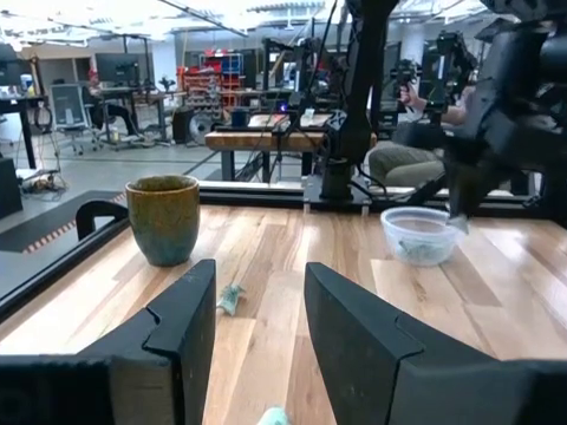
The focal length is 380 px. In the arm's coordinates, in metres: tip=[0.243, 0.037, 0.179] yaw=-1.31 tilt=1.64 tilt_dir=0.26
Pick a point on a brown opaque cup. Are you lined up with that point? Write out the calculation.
Brown opaque cup: pixel (163, 195)
Where the gripper would land if lowered straight down: below the image
Gap right in the image ≈ -0.100 m
Gap up in the image ≈ 0.384 m
Image right, in the arm's axes = (cos(yaw), sin(yaw)) = (cos(-1.31), sin(-1.31)) = (0.258, -0.966)
Image up, in the arm's axes = (-sin(yaw), cos(yaw)) = (0.966, 0.258)
Move = gap right · image right + gap up · image up = -0.100 · (0.258, -0.966) + 0.384 · (0.966, 0.258) = (0.345, 0.196) m
New position = tip + move = (0.243, 0.037) + (0.345, 0.196) = (0.588, 0.233) m
Length of the move = √(0.345² + 0.196²) = 0.397 m
Lined up (within 0.02 m)? 0.397 ≥ 0.02, so no
